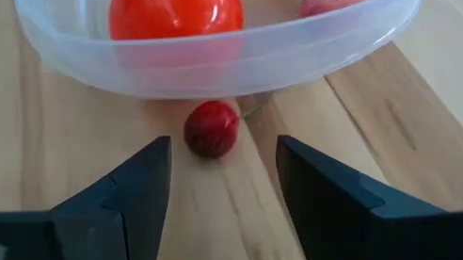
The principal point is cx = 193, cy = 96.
<question>camera frame (x forward, y right, z up): where is the small dark red cherry relative to the fingertip point, in m?</question>
<answer>(0.016, -0.005, 0.005)</answer>
